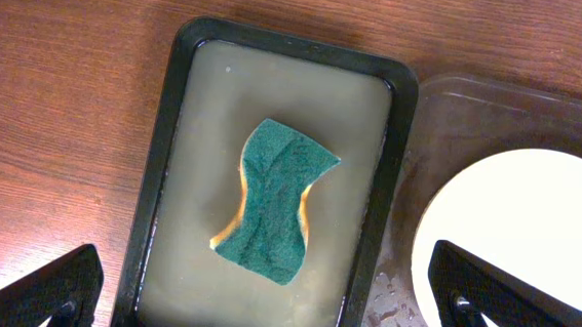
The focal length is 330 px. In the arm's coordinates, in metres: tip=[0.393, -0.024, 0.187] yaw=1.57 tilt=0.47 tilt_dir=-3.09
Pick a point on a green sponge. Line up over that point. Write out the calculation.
Green sponge: pixel (277, 199)
Spot straight below the gripper: (271, 190)
Offset right in the image ≈ 0.005 m
Offset up in the image ≈ -0.007 m
Image right, in the arm's axes = (cos(yaw), sin(yaw)) = (cos(1.57), sin(1.57)) = (0.001, 1.000)
Image up, in the arm's axes = (-sin(yaw), cos(yaw)) = (-1.000, 0.001)
Move = offset right × image right + offset up × image up = 0.005 × (0.001, 1.000) + (-0.007) × (-1.000, 0.001) = (0.007, 0.005) m
Target = tip + move = (0.393, -0.024) + (0.007, 0.005) = (0.400, -0.019) m
Length of the move = √(0.007² + 0.005²) = 0.009 m
Lined up already (within 0.02 m)? 0.009 < 0.02, so yes
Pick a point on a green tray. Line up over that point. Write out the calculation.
Green tray: pixel (159, 142)
Spot straight below the gripper: (271, 190)
Offset right in the image ≈ -0.092 m
Offset up in the image ≈ 0.036 m
Image right, in the arm's axes = (cos(yaw), sin(yaw)) = (cos(1.57), sin(1.57)) = (0.001, 1.000)
Image up, in the arm's axes = (-sin(yaw), cos(yaw)) = (-1.000, 0.001)
Move = offset right × image right + offset up × image up = -0.092 × (0.001, 1.000) + 0.036 × (-1.000, 0.001) = (-0.036, -0.092) m
Target = tip + move = (0.393, -0.024) + (-0.036, -0.092) = (0.357, -0.116) m
Length of the move = √((-0.036)² + (-0.092)²) = 0.099 m
Lined up already (within 0.02 m)? 0.099 ≥ 0.02, so no
